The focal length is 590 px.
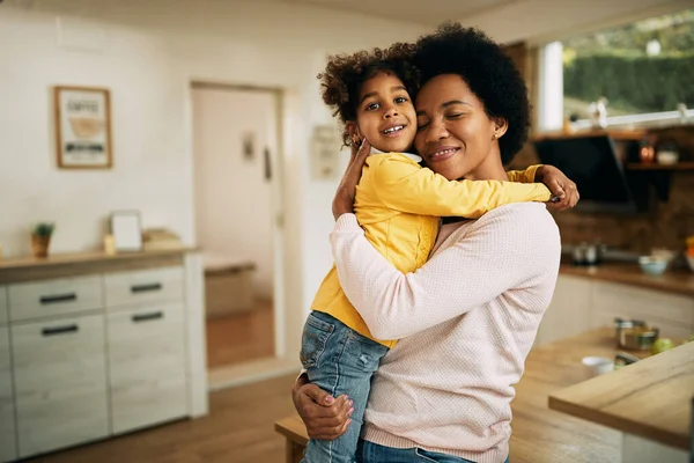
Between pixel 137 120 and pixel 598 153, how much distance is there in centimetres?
318

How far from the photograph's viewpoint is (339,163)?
498cm

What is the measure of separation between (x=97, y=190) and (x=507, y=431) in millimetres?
3323

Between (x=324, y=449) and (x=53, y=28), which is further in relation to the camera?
(x=53, y=28)

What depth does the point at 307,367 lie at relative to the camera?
128cm

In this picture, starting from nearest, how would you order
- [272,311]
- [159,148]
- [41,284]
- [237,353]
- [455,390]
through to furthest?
1. [455,390]
2. [41,284]
3. [159,148]
4. [237,353]
5. [272,311]

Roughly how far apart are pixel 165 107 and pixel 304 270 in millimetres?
1663

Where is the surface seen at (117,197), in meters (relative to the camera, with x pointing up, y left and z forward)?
(0.23, 1.53, 3.90)

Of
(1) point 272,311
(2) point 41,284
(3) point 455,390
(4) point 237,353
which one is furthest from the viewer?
(1) point 272,311

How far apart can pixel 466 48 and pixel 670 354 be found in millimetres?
794

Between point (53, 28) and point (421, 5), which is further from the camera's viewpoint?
point (421, 5)

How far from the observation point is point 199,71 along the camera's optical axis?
13.8 ft

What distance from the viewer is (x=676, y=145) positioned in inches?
153

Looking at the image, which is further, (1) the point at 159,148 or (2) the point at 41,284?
(1) the point at 159,148

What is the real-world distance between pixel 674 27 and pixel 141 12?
11.9 feet

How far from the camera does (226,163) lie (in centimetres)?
711

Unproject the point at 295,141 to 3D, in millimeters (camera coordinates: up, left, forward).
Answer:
(731, 420, 4777)

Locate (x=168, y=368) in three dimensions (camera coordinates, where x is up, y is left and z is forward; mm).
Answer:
(-851, 1109, 3635)

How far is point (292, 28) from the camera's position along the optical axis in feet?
15.2

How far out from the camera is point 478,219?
1189 mm

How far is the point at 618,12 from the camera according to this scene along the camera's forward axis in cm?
413

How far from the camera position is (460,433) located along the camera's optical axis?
1162 mm

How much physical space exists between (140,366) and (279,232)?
176 cm
